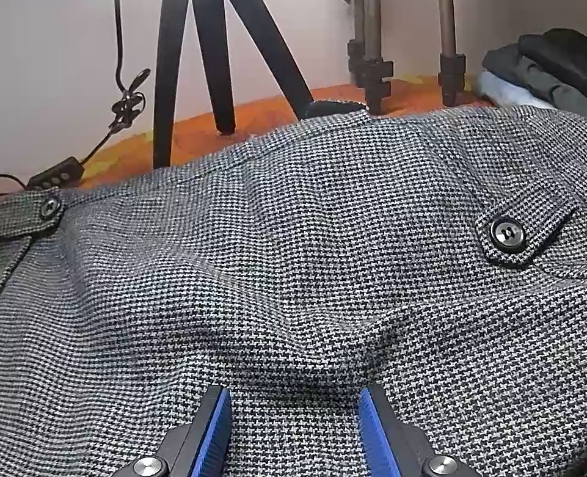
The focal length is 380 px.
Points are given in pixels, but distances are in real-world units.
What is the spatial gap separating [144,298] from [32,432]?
75mm

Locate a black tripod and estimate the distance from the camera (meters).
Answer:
(205, 33), 0.219 meters

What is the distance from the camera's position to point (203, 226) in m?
0.176

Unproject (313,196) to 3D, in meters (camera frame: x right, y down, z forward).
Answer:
(0.009, -0.020, 0.176)

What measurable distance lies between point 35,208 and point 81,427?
0.160 meters

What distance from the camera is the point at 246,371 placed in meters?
0.119

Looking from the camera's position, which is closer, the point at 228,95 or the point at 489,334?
the point at 489,334

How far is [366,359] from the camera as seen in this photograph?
12.0 centimetres

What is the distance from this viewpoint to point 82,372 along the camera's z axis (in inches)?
5.10

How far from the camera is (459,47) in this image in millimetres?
370

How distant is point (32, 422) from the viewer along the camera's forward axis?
11.0 centimetres

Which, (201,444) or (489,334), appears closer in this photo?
(201,444)

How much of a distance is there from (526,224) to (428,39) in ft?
1.010

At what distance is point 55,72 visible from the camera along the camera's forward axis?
281mm

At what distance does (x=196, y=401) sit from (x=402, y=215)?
11.4 cm

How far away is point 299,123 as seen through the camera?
21.1 centimetres

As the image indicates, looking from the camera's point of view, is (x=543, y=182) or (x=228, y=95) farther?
(x=228, y=95)

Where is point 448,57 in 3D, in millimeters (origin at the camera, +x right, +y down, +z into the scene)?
(141, -173, 297)
